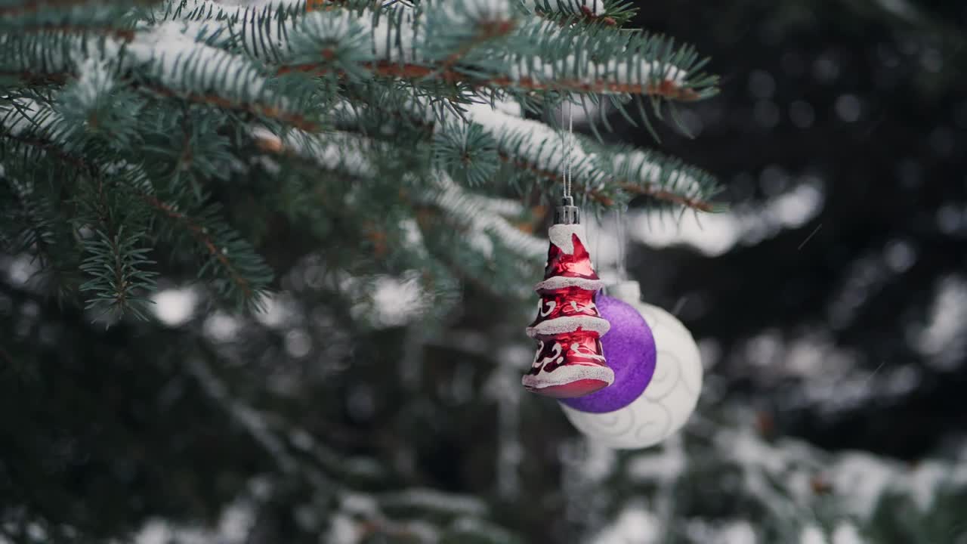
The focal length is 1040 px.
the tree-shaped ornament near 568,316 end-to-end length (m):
0.104
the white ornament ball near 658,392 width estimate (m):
0.083
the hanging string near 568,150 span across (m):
0.005
